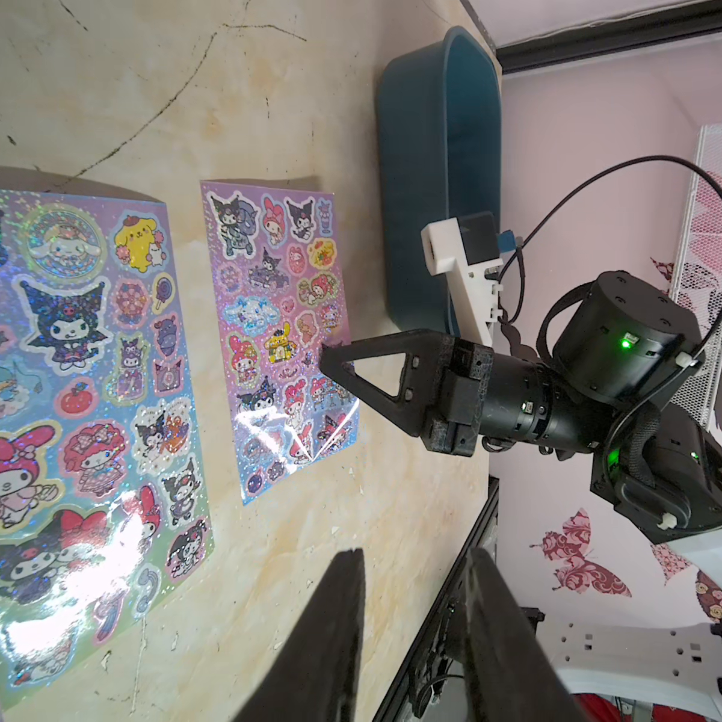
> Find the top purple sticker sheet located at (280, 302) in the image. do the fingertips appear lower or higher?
lower
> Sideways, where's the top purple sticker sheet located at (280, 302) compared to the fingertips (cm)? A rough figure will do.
left by 8 centimeters
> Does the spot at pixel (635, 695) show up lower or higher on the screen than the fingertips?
lower
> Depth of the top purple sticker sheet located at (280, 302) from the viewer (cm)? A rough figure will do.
25 centimeters
